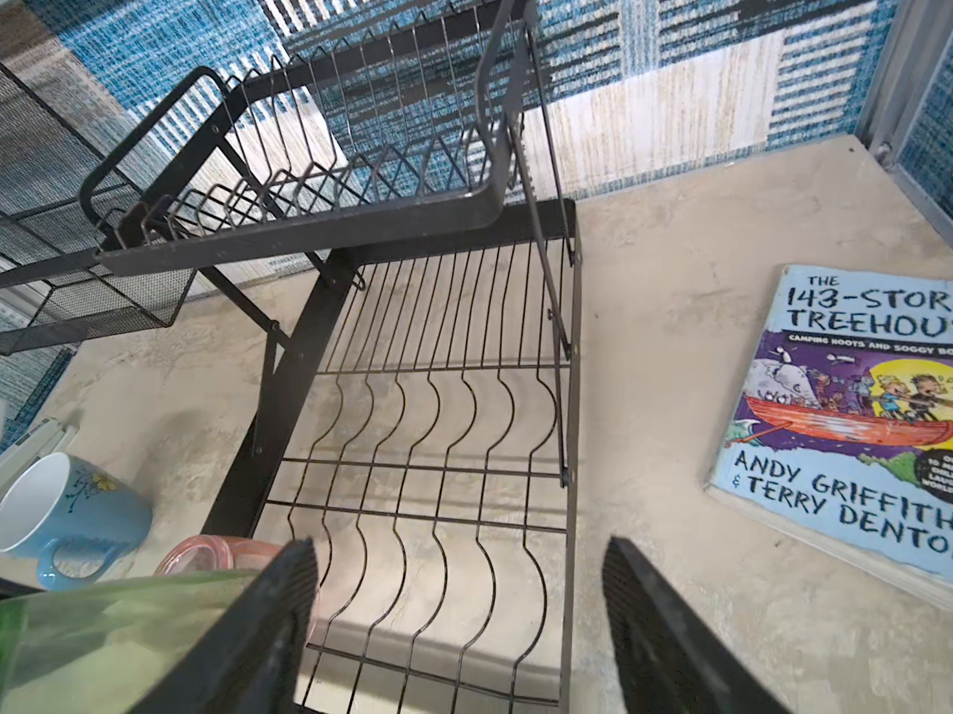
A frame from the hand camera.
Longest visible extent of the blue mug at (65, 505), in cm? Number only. 11.8
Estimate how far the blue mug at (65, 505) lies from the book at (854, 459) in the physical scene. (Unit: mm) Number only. 616
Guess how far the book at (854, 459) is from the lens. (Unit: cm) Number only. 27.3
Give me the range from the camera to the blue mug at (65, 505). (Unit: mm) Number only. 390
